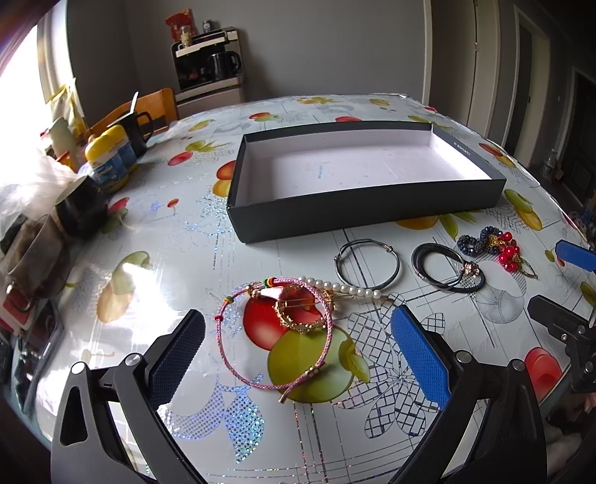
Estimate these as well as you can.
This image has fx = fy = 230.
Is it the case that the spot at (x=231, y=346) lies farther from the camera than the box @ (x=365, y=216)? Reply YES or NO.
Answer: NO.
